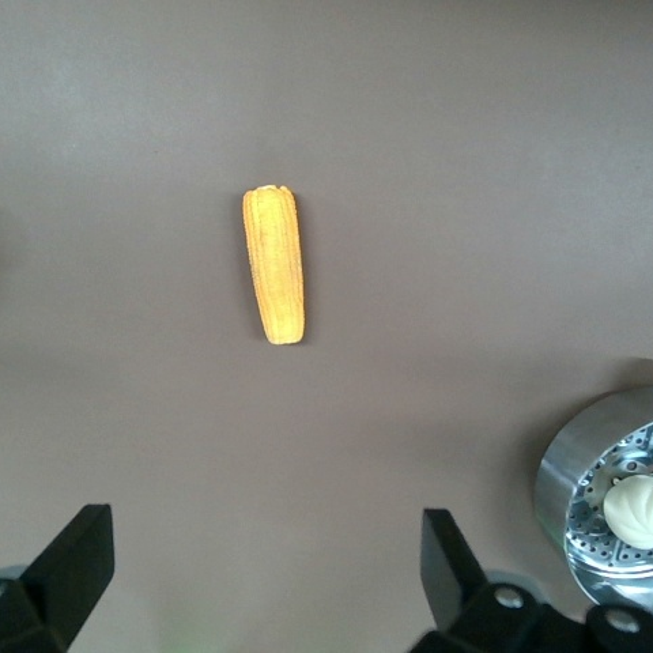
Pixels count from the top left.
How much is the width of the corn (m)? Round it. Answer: 0.05
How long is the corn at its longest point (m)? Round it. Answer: 0.15
